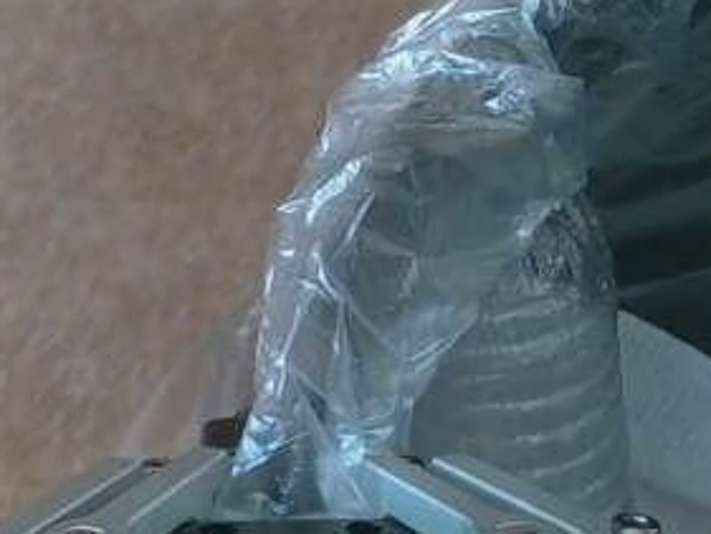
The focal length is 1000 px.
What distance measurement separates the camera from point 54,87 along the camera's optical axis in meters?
0.509

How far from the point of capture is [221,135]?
0.522 m

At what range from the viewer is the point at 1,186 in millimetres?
482

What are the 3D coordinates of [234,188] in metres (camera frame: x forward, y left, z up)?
(0.513, 0.064, 0.041)

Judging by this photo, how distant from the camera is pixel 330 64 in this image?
0.556m

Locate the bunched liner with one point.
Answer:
[413,196]

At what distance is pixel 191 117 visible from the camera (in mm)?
523

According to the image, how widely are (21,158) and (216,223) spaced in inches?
4.16

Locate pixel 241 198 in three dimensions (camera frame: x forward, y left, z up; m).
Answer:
(0.512, 0.060, 0.036)

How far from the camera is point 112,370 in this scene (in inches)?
18.28

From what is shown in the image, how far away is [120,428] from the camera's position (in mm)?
456

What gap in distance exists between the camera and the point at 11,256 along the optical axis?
0.471 meters

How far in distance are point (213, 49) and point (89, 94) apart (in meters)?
0.075

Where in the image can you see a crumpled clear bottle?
(527, 345)

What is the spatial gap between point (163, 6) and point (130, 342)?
0.196 metres
